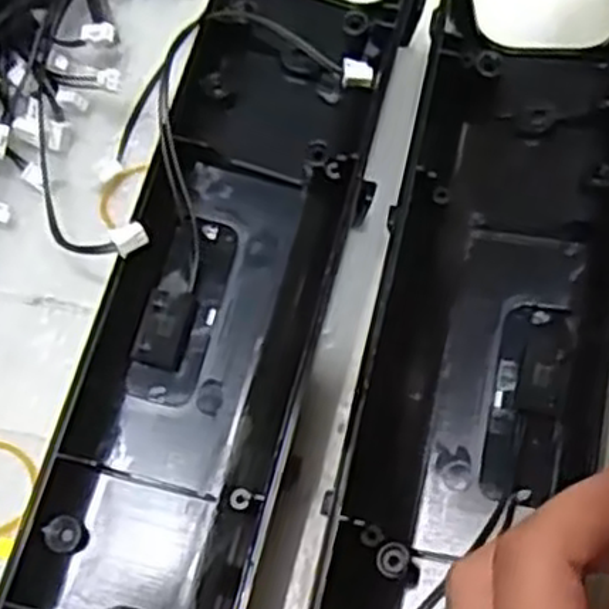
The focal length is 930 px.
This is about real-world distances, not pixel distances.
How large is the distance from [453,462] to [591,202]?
93mm

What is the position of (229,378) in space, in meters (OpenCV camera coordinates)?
(-0.023, 0.023, 0.290)

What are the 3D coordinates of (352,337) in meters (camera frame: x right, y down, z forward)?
(0.015, 0.010, 0.291)

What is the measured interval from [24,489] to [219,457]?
59mm

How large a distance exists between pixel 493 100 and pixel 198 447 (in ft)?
0.48

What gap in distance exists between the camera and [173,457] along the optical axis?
280mm

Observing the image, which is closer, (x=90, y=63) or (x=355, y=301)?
(x=355, y=301)

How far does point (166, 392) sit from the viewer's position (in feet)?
0.94

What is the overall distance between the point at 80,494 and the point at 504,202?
0.522 ft

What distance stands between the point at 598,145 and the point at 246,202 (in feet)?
0.38

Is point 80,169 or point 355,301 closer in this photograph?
point 355,301

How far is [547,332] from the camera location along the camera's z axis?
28.1 cm

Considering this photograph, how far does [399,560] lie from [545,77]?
0.16 meters

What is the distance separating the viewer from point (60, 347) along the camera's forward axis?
303 millimetres

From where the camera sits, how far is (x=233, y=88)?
1.043ft

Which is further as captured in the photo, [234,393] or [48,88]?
[48,88]

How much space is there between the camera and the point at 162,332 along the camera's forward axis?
0.29 m

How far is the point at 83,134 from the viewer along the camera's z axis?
0.33m

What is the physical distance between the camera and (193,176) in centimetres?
31.1

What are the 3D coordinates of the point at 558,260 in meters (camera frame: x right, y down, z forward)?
(0.080, -0.014, 0.288)

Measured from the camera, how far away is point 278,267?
30.4 cm
